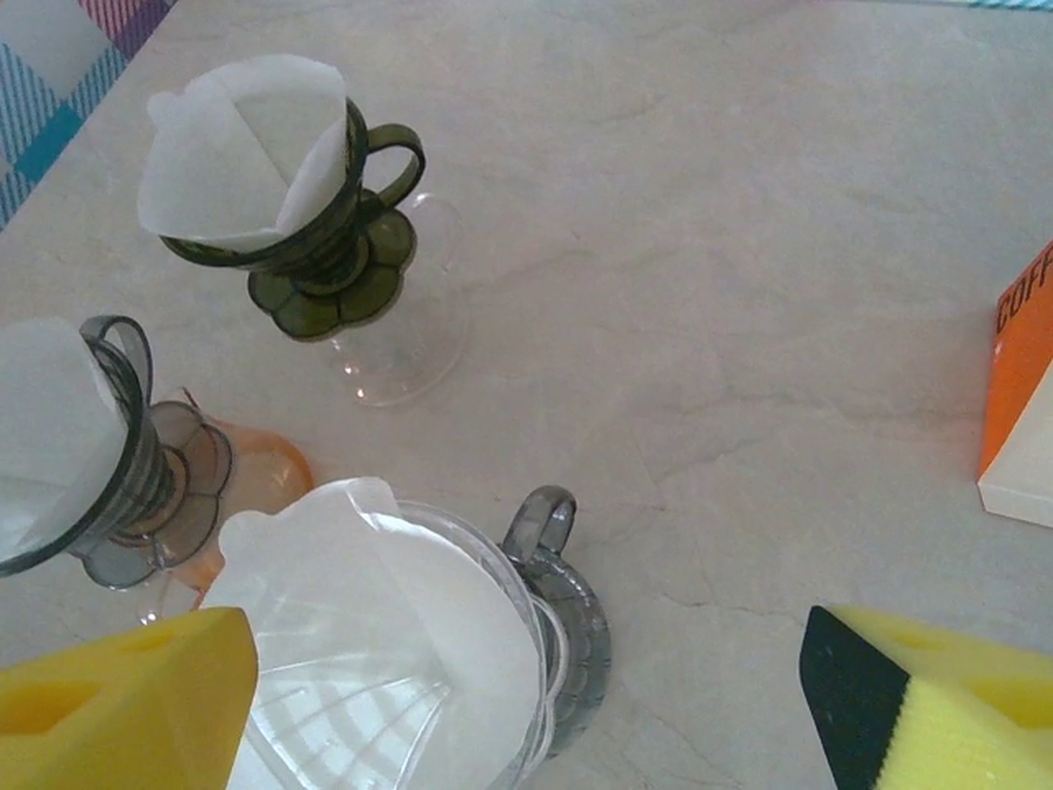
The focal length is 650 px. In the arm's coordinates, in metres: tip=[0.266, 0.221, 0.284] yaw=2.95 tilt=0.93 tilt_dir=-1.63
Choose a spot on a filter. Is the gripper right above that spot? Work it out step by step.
Filter: pixel (387, 634)
Going straight down, the gripper lands at: (619, 693)
Error right in the image ≈ -0.078 m
Error up in the image ≈ 0.018 m
Image right, in the arm's axes = (cos(yaw), sin(yaw)) = (cos(2.95), sin(2.95)) = (-0.982, 0.190)
Image up, in the arm's axes = (-sin(yaw), cos(yaw)) = (-0.190, -0.982)
Move = error right × image right + error up × image up = -0.078 × (-0.982, 0.190) + 0.018 × (-0.190, -0.982) = (0.073, -0.032) m
Goal = tip + move = (0.266, 0.221) + (0.073, -0.032) = (0.339, 0.189) m
Length of the move = √(0.073² + (-0.032)²) = 0.080 m
Lined up (within 0.02 m)? 0.080 ≥ 0.02, so no
